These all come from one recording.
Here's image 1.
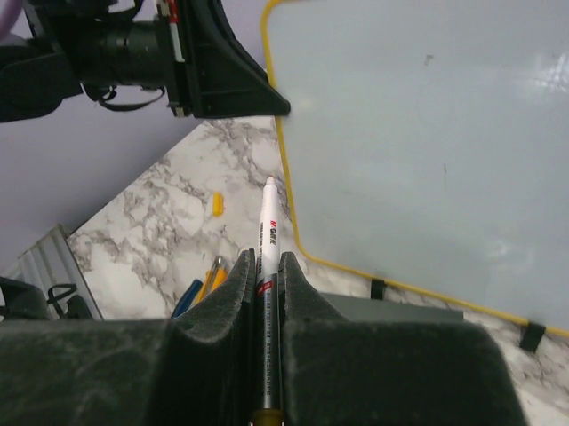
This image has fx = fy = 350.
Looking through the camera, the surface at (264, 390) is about 8.7 centimetres away.
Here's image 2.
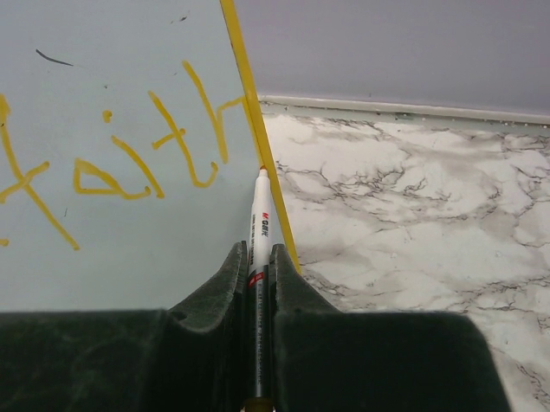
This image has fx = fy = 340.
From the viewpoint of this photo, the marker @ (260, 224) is 15.7 centimetres away.
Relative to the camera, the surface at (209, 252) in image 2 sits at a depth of 20.3 centimetres.
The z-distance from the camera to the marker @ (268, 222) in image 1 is 16.4 centimetres.
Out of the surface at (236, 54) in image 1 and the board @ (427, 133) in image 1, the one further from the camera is the surface at (236, 54) in image 1.
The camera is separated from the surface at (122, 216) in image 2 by 17.9 centimetres.
